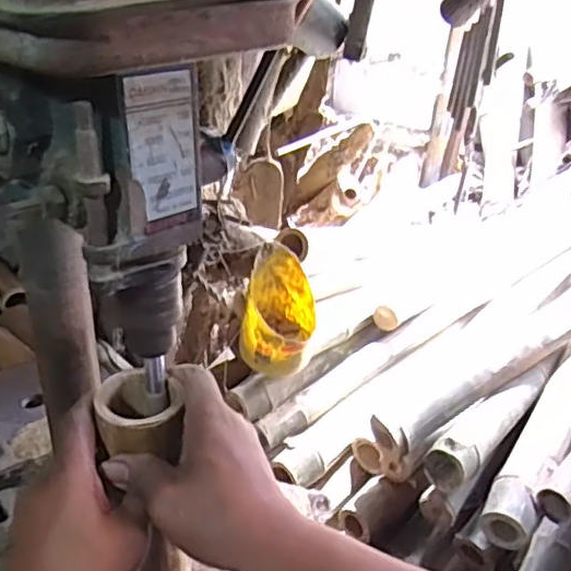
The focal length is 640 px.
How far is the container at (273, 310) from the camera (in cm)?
80.5
